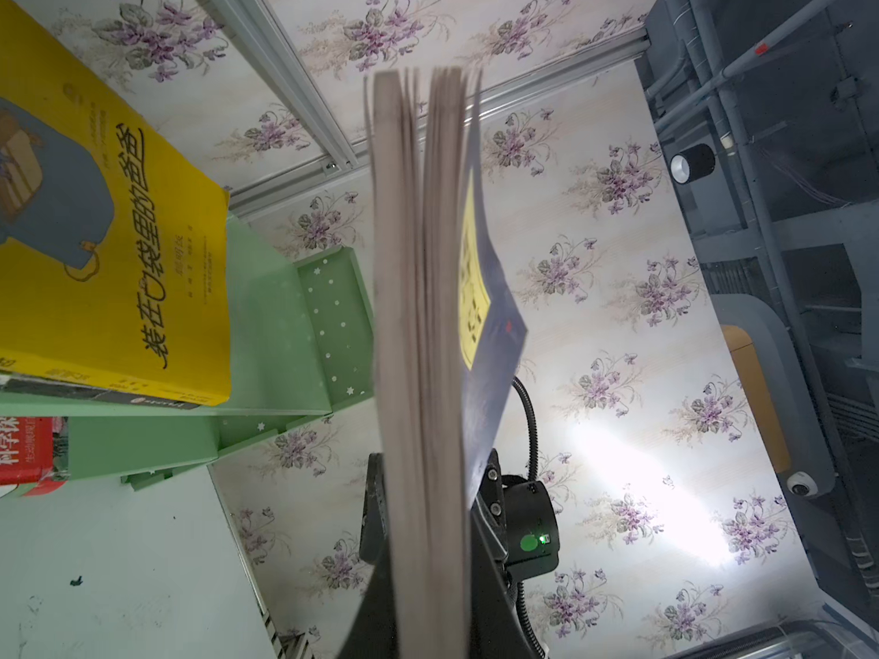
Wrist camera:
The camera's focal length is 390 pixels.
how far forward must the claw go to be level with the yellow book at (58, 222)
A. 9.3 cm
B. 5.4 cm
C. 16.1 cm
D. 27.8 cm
A. 9.3 cm
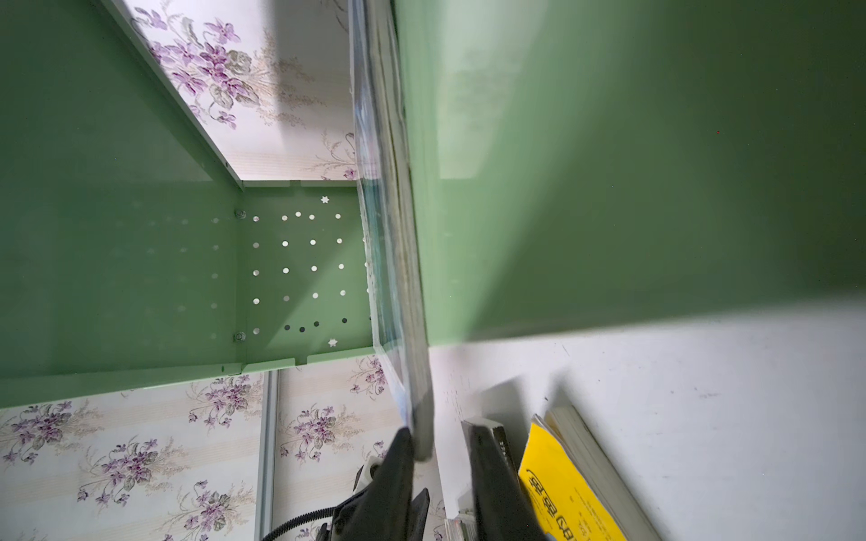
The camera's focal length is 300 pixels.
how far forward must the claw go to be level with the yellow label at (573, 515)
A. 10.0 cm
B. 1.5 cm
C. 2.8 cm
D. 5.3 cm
D. 5.3 cm
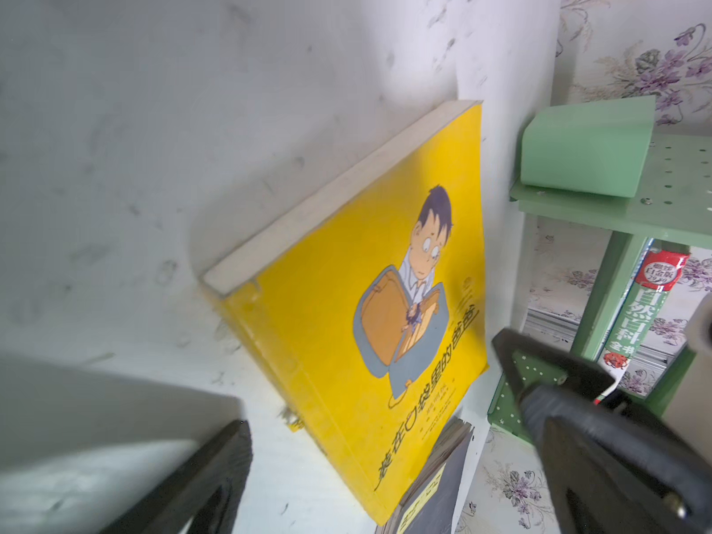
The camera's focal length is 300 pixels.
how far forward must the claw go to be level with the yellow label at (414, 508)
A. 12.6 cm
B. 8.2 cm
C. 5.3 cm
B. 8.2 cm
